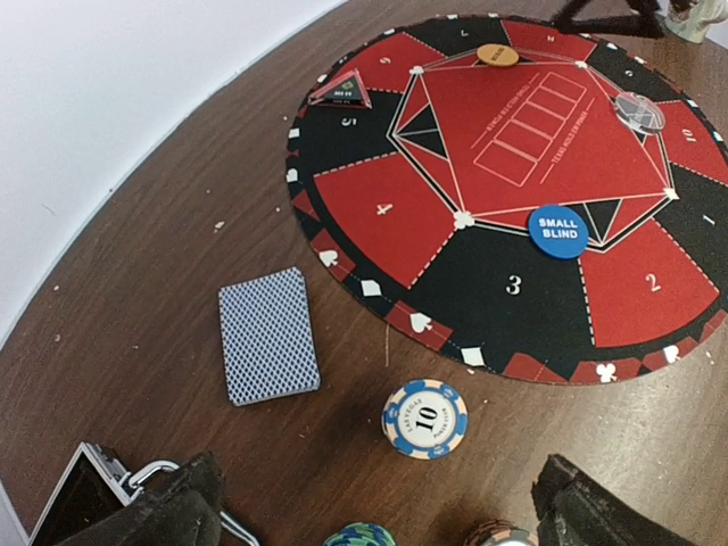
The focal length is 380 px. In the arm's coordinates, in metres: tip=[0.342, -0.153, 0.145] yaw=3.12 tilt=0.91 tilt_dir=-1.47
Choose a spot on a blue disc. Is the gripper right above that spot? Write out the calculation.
Blue disc: at (560, 232)
Going straight down, the gripper lands at: (410, 473)
Offset right in the picture ~ 0.118 m
Offset up in the picture ~ 0.161 m
Picture right, in the arm's axes = (cos(yaw), sin(yaw)) = (cos(3.12), sin(3.12)) = (-1.000, 0.022)
Picture up, in the arm's axes = (-sin(yaw), cos(yaw)) = (-0.022, -1.000)
Move = offset right * picture right + offset up * picture up = 0.118 * (-1.000, 0.022) + 0.161 * (-0.022, -1.000) = (-0.122, -0.158) m
Target = tip + move = (0.342, -0.153) + (-0.122, -0.158) = (0.220, -0.311) m
Length of the move = sqrt((-0.122)**2 + (-0.158)**2) = 0.200 m
Lined up (within 0.02 m)? 0.200 >= 0.02, so no
